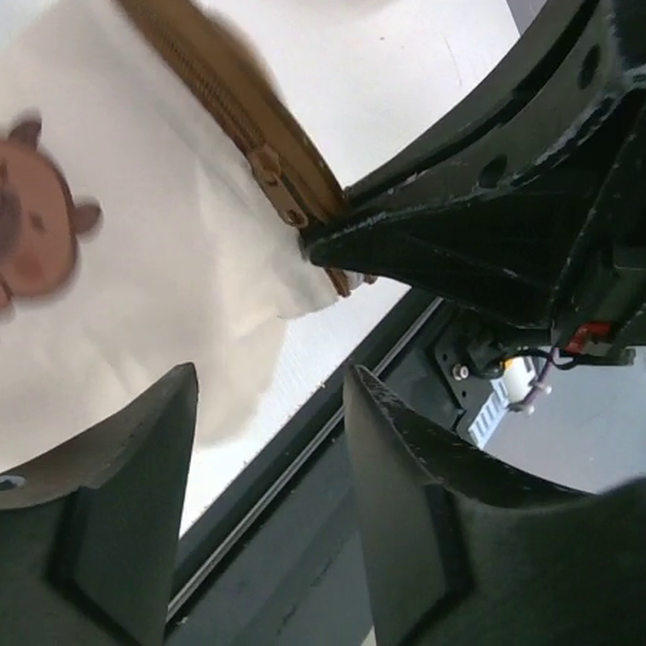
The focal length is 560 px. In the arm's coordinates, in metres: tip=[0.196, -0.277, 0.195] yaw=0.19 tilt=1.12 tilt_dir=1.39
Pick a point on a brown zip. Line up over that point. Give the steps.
Brown zip: pixel (206, 56)
Going straight down, the gripper lands at: (54, 389)
Error right in the image ~ -0.012 m (as if seen from straight overhead; perspective puts the point's pixel right of the landing spot)
Error up in the image ~ 0.094 m
Image right, in the arm's axes = (cos(yaw), sin(yaw)) = (cos(0.19), sin(0.19)) = (0.982, 0.189)
Image up, in the arm's axes = (-sin(yaw), cos(yaw)) = (-0.189, 0.982)
Move = error right * image right + error up * image up = -0.012 * (0.982, 0.189) + 0.094 * (-0.189, 0.982) = (-0.030, 0.090) m
Target = tip + move = (0.196, -0.277) + (-0.030, 0.090) = (0.166, -0.187) m
Distance to move = sqrt((-0.030)**2 + 0.090**2) = 0.095 m
Already lined up (within 0.02 m)? 0.095 >= 0.02, so no
